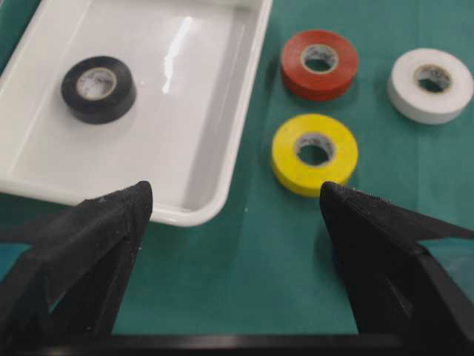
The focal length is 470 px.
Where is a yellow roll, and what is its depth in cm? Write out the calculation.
Pixel: (312, 129)
Edges: (272, 155), (358, 155)
Size in the image = 358 - 272 = 86 px
Physical size ~ 7.4 cm
Distance = focal length * physical size / size in the image = 470 * 7.4 / 86 = 40.4 cm
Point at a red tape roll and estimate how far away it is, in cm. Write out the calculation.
Pixel: (318, 46)
Edges: (281, 66), (358, 66)
Size in the image = 358 - 281 = 77 px
Physical size ~ 7.3 cm
Distance = focal length * physical size / size in the image = 470 * 7.3 / 77 = 44.6 cm
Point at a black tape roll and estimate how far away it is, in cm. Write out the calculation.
Pixel: (98, 88)
Edges: (68, 105), (131, 74)
Size in the image = sqrt((131 - 68)**2 + (105 - 74)**2) = 70 px
Physical size ~ 6.4 cm
Distance = focal length * physical size / size in the image = 470 * 6.4 / 70 = 43.0 cm
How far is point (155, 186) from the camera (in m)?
0.415
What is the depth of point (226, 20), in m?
0.503
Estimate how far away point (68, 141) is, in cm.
43.6
